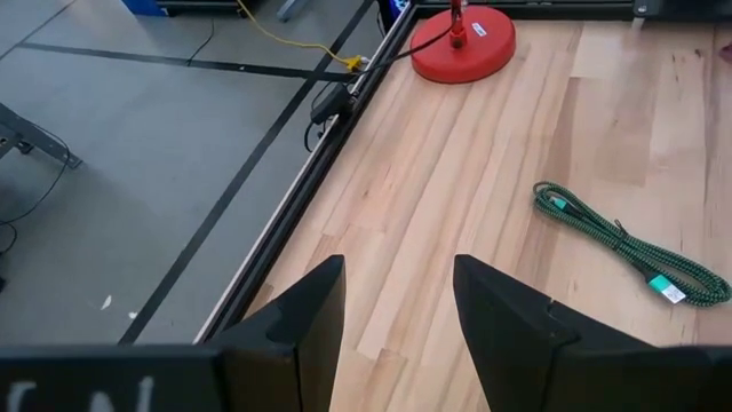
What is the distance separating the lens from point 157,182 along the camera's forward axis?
6.391ft

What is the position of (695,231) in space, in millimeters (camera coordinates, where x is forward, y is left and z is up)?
(328, -293, -20)

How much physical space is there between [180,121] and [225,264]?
1134mm

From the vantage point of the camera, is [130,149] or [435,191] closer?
[435,191]

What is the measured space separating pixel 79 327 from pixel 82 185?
3.045 ft

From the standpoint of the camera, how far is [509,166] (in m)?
0.417

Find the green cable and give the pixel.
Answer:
(623, 242)

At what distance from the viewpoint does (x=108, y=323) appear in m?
1.534

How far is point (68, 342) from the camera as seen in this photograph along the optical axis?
153.2cm

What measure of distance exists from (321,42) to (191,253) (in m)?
1.469

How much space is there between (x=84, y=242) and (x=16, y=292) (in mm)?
361

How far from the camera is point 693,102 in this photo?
0.399 meters

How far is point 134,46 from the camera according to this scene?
9.609 ft

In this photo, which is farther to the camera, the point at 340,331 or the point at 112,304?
the point at 112,304

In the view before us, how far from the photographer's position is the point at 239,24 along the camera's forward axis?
2680 millimetres

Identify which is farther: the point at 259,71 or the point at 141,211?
the point at 259,71

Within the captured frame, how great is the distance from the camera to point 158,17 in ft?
10.160

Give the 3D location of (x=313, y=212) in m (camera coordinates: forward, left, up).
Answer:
(0.453, 0.067, -0.003)
